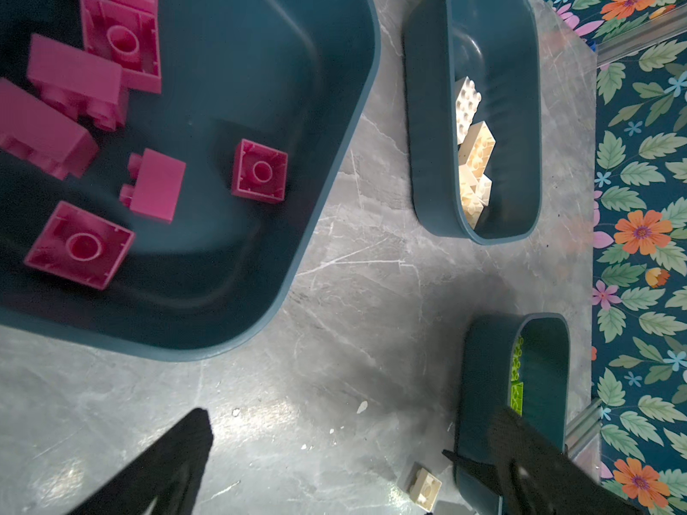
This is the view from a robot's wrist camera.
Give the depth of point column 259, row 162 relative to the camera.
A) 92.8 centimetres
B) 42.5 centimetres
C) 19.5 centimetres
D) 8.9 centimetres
C)
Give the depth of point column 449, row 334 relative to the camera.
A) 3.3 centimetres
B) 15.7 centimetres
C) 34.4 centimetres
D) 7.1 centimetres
C)
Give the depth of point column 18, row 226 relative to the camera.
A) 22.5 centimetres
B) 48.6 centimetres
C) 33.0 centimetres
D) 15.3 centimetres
D)
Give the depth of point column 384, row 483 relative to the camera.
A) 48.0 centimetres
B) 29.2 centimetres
B)
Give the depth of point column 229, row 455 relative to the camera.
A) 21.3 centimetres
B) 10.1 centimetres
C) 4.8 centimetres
A)
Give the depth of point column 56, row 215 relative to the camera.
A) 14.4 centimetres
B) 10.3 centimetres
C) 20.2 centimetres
A)
